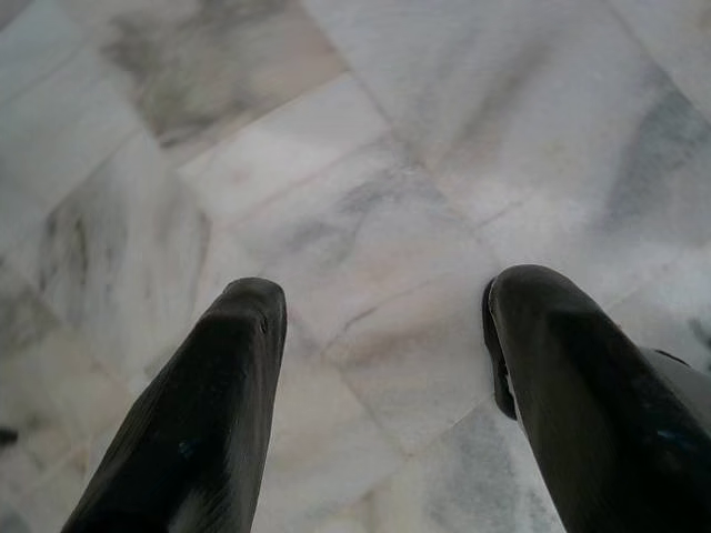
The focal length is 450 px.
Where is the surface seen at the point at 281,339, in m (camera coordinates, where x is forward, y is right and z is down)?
(0.102, -0.018, 0.016)

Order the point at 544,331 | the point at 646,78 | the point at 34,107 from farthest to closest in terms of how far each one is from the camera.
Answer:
the point at 34,107, the point at 646,78, the point at 544,331

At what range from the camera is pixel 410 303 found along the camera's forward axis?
63.7 cm

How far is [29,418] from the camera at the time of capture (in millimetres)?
789

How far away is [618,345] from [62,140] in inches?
37.19

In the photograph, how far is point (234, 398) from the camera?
0.199 feet

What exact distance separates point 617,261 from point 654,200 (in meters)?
0.094

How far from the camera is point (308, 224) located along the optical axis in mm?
659

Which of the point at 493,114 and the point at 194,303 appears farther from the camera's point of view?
the point at 194,303

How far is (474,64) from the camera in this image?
24.56 inches

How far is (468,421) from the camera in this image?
2.044 feet

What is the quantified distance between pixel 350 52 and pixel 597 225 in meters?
0.418

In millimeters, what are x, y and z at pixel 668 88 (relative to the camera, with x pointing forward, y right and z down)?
(595, 403, -235)

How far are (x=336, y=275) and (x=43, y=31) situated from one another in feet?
2.374

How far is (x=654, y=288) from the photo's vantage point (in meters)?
0.597

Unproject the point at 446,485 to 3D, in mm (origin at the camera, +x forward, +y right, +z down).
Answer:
(630, 117, 305)

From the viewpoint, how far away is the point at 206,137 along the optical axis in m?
0.683

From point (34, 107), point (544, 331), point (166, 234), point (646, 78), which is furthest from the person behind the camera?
point (34, 107)

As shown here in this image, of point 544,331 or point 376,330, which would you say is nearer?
point 544,331

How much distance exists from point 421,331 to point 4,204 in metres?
0.765

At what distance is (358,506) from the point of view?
2.131ft

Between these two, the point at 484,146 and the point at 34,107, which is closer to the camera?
the point at 484,146

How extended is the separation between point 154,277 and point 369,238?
13.37 inches
